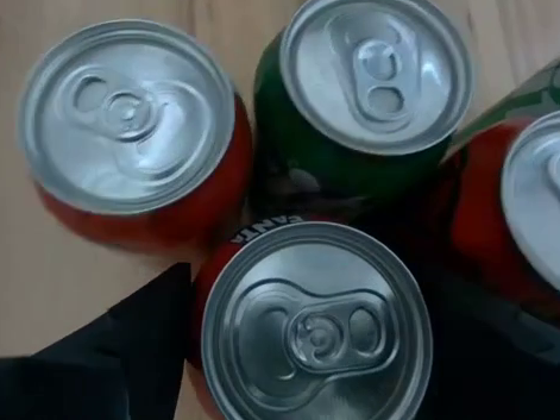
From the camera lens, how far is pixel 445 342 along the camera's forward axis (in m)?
0.083

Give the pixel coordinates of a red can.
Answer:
(307, 330)

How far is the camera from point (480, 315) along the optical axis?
0.246 feet

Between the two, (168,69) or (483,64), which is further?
(483,64)

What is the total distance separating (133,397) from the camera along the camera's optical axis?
2.47 inches

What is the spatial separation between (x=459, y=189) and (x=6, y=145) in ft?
0.730

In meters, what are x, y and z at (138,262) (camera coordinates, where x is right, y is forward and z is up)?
(-0.074, 0.197, -0.027)

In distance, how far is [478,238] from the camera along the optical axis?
99mm

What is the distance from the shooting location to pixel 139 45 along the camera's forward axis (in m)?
0.090

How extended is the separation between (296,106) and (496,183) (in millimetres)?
52

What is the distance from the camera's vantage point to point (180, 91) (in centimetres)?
8.9

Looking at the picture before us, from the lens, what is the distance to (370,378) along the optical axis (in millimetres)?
81

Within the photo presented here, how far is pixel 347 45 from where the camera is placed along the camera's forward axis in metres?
0.096

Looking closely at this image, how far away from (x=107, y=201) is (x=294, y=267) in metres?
0.043

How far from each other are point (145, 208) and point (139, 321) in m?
0.025

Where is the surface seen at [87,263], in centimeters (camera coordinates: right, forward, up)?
(-10.0, 19.5, -2.8)

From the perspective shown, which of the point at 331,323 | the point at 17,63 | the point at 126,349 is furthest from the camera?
the point at 17,63

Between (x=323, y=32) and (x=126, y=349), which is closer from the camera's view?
(x=126, y=349)
